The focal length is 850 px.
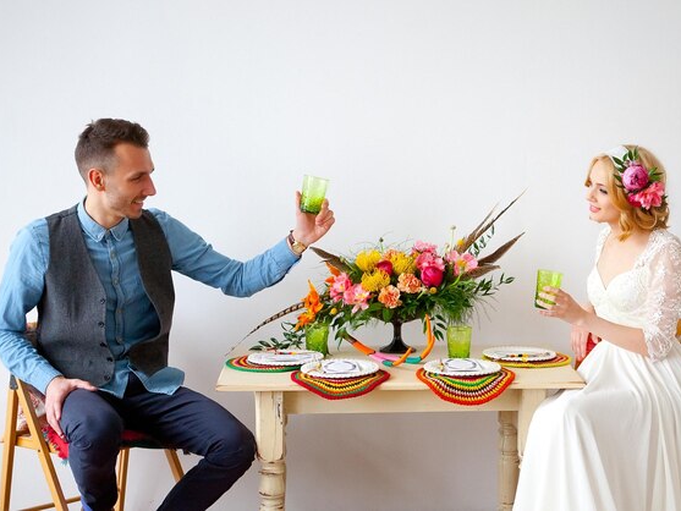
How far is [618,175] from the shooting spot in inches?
100

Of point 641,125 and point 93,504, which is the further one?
point 641,125

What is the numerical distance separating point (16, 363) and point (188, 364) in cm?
83

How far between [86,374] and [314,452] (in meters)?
1.03

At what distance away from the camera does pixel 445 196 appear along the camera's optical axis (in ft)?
10.2

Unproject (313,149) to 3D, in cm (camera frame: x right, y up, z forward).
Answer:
(-10, 38, 305)

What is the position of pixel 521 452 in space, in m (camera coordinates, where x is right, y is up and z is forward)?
(0.52, -0.57, 2.47)

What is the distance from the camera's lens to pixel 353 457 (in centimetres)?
319

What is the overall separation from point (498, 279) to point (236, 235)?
3.19 feet

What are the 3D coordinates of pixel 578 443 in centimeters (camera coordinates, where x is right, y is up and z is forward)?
(63, -50, 224)

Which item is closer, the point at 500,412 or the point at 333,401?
the point at 333,401

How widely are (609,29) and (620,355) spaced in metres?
1.27

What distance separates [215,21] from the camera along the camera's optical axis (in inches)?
118

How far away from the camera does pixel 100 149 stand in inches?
97.9

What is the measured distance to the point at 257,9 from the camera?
3008 millimetres

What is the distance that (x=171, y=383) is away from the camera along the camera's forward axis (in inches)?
103

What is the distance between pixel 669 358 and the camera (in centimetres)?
251

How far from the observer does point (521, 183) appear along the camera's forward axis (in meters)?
3.11

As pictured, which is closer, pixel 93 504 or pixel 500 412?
pixel 93 504

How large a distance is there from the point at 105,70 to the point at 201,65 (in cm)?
33

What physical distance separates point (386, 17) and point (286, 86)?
0.43m
